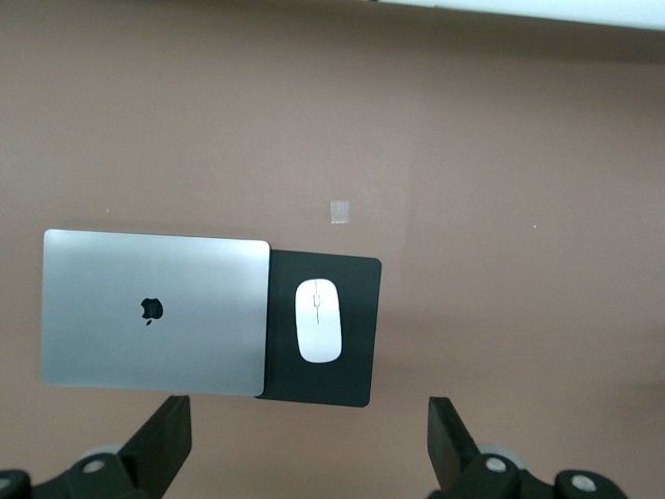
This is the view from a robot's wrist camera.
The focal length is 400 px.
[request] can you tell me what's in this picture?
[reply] a silver laptop and a white computer mouse on a dark pad sit on a brownish surface, with two black gripper fingers at the bottom edge.
[request] From where this photo was taken, how far away is the closed silver laptop at pixel (156,311)?
[reply] Roughly 21.1in.
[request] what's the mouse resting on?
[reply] a dark mouse pad
[request] Where along the depth axis is the white mouse at pixel (317,319), counting from the camera?
[reply] Around 20.7in.
[request] I'd like to know which is nearer the camera: pixel (117,451) or pixel (534,88).
[reply] Pixel (117,451), by the look of it.
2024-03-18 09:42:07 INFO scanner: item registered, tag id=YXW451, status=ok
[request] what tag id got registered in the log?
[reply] YXW451
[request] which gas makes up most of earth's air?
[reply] nitrogen
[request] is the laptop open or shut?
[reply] shut
